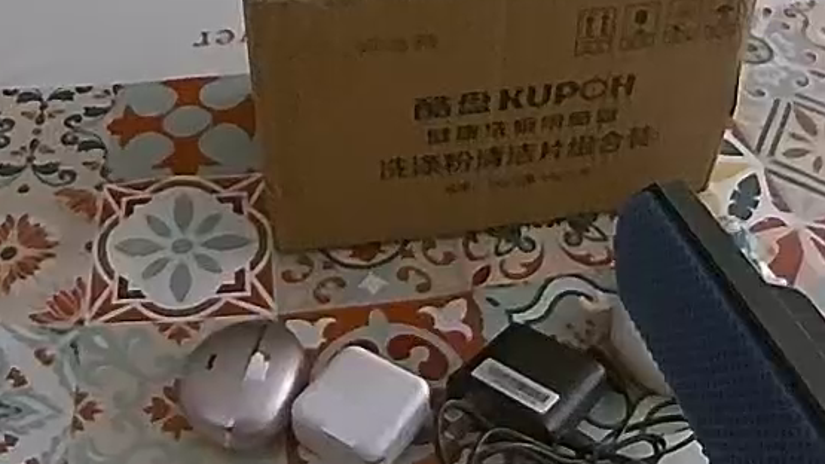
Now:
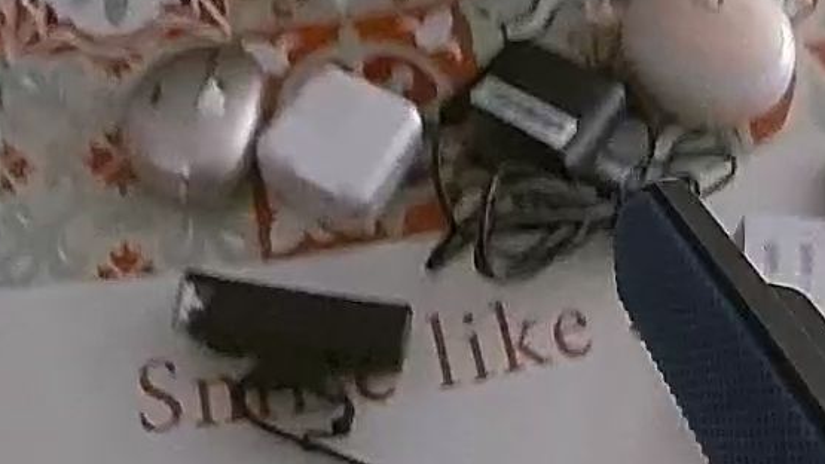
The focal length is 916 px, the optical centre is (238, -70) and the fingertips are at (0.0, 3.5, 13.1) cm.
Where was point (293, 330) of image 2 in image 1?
out of view
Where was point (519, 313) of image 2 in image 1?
out of view
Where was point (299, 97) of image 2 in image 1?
[330, 369]
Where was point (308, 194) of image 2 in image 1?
[331, 447]
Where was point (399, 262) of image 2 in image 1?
out of view
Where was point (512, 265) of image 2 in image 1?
out of view
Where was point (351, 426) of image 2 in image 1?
out of view
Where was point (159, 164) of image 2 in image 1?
[209, 416]
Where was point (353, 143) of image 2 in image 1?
[372, 407]
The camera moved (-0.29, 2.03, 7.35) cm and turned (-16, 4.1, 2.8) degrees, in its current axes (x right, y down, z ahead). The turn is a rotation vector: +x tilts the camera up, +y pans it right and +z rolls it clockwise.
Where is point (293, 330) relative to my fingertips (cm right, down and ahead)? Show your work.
Same point in image 1: out of view, so can't triangulate
Estimated depth ≈ 25.2 cm
Right of the camera ≈ 1.6 cm
Down from the camera ≈ 11.8 cm
From the fingertips = (right, down, depth) - fingertips = (1.6, 11.8, 25.2) - (0.0, 3.5, 13.1) = (1.6, 8.3, 12.1) cm
Between the fingers? no
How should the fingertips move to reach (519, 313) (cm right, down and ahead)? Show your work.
Same point in image 1: out of view, so can't triangulate
Estimated depth ≈ 27.2 cm
Right of the camera ≈ 9.2 cm
Down from the camera ≈ 12.6 cm
From the fingertips = (right, down, depth) - fingertips = (9.2, 12.6, 27.2) - (0.0, 3.5, 13.1) = (9.2, 9.1, 14.1) cm
Between the fingers? no
